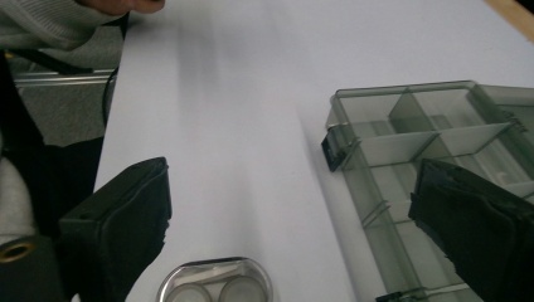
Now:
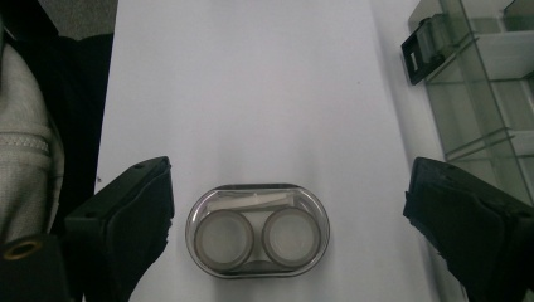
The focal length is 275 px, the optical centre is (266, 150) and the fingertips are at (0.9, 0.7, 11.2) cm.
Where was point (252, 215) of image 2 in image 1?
[211, 287]
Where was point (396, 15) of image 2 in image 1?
[315, 121]
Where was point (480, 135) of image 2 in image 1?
[373, 207]
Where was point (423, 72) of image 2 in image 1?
[336, 163]
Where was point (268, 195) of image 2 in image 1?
[224, 267]
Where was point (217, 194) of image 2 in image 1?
[182, 270]
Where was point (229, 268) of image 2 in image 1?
out of view
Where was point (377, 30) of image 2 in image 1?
[303, 132]
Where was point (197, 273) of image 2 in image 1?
out of view
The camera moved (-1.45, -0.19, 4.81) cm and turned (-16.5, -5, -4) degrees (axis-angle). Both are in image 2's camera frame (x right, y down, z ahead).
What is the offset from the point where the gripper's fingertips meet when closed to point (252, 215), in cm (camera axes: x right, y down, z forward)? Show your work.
Same point in image 1: (211, 287)
Lens distortion: small
Corrected for the turn = (211, 287) rotated by (16.5, 5, 4) degrees = (234, 194)
Parallax in y = 194 - 215 = -21 px
Pixels from centre = 194 - 150 = 44 px
Depth = (focal length * move down - pixels from centre * move ahead) / parallax = (275 * (-0.19) - 44 * 4.81) / (-21) = (-52.25 - 211.64) / (-21) = -263.89 / (-21) = 12.6 cm
Right of the camera = (x - centre x) * depth / focal length = (252 - 266) * 12.6 / 275 = -0.6 cm
Down from the camera = (y - centre y) * depth / focal length = (215 - 150) * 12.6 / 275 = 3.0 cm
From the fingertips = (right, down, depth) - fingertips = (-0.6, 3.0, 12.6) - (0.9, 0.7, 11.2) = (-1.5, 2.3, 1.4) cm
Between the fingers? no
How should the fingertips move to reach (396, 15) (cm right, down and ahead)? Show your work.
Same point in image 1: (315, 121)
Lens distortion: small
Corrected for the turn = (315, 121) rotated by (16.5, 5, 4) degrees = (350, 39)
Parallax in x = 350 - 396 = -46 px
Pixels from centre = 350 - 266 = 84 px
Depth = (focal length * move right - pixels from centre * move ahead) / parallax = (275 * (-1.45) - 84 * 4.81) / (-46) = (-398.75 - 404.04) / (-46) = -802.79 / (-46) = 17.5 cm
Right of the camera = (x - centre x) * depth / focal length = (396 - 266) * 17.5 / 275 = 8.3 cm
Down from the camera = (y - centre y) * depth / focal length = (15 - 150) * 17.5 / 275 = -8.6 cm
From the fingertips = (right, down, depth) - fingertips = (8.3, -8.6, 17.5) - (0.9, 0.7, 11.2) = (7.4, -9.3, 6.3) cm
Between the fingers? no
